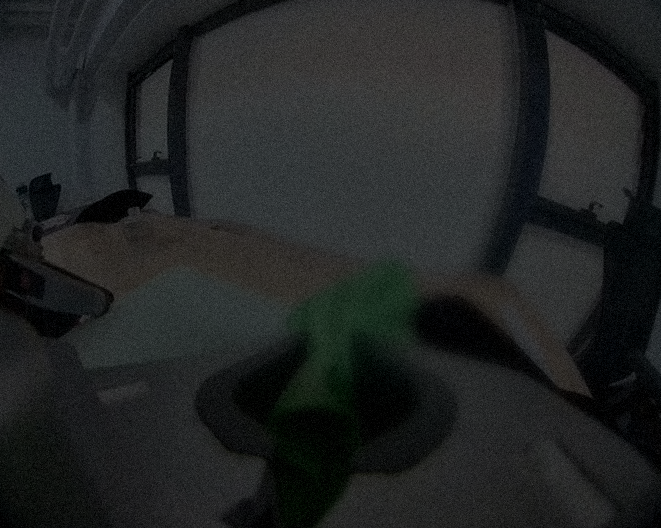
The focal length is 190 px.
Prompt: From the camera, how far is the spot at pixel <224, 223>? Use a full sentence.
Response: The scene depth at the spot at pixel <224, 223> is 48.1 cm.

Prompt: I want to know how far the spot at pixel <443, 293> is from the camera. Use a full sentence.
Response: In camera coordinates, the spot at pixel <443, 293> has a depth of 28.5 cm.

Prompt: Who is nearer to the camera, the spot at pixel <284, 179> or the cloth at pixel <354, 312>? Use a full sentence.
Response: In this photo, of the spot at pixel <284, 179> and the cloth at pixel <354, 312>, the one closer to the camera is the cloth at pixel <354, 312>.

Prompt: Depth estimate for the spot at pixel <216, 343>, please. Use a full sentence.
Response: The z-distance from the camera to the spot at pixel <216, 343> is 12.5 cm.

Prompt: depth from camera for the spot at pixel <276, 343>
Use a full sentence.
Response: In camera coordinates, the spot at pixel <276, 343> has a depth of 8.8 cm.

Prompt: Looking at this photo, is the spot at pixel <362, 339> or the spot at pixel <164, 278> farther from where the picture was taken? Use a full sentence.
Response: Comparing the spot at pixel <362, 339> with the spot at pixel <164, 278>, the object at greater depth is the spot at pixel <164, 278>.

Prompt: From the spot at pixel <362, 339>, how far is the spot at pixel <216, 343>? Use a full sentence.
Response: The distance from the spot at pixel <362, 339> to the spot at pixel <216, 343> is 10.6 cm.

